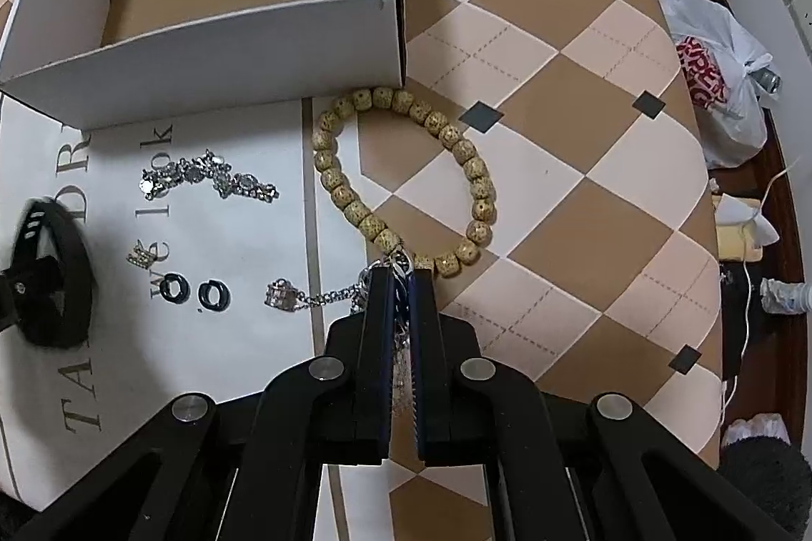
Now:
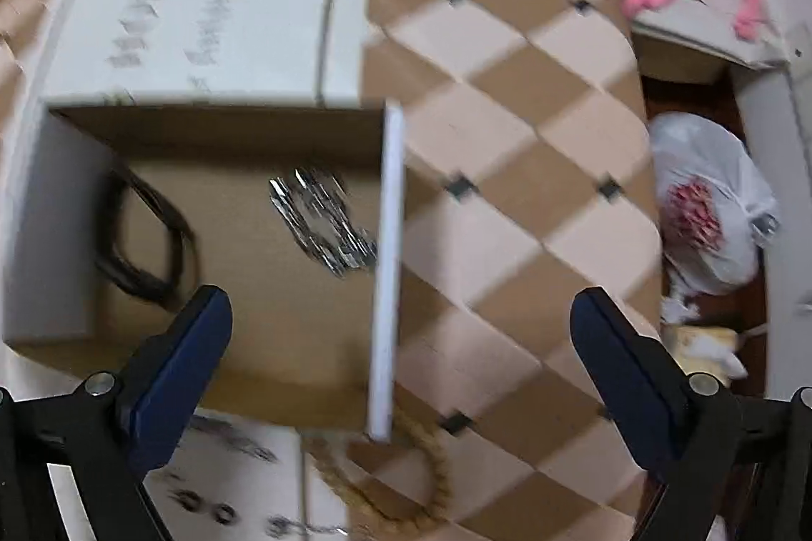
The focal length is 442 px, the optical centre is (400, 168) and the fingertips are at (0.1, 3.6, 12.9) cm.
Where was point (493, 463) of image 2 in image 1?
[534, 166]
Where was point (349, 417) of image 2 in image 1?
[358, 35]
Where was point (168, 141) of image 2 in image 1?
out of view
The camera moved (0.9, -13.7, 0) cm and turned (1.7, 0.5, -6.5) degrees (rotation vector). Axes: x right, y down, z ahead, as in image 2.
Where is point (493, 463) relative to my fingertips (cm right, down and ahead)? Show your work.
Same point in image 1: (534, 166)
Lens distortion: too large to triangulate
Depth by eye ≈ 18.3 cm
Right of the camera ≈ 4.7 cm
Down from the camera ≈ 14.8 cm
Offset = (right, down, depth) - fingertips = (4.7, 14.8, 18.3) - (0.1, 3.6, 12.9) = (4.6, 11.2, 5.4) cm
Between the fingers? no
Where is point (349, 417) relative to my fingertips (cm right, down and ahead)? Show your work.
Same point in image 1: (358, 35)
Lens distortion: too large to triangulate
Depth by eye ≈ 14.7 cm
Right of the camera ≈ -1.9 cm
Down from the camera ≈ 9.4 cm
Offset = (right, down, depth) - fingertips = (-1.9, 9.4, 14.7) - (0.1, 3.6, 12.9) = (-2.0, 5.8, 1.8) cm
Between the fingers? no
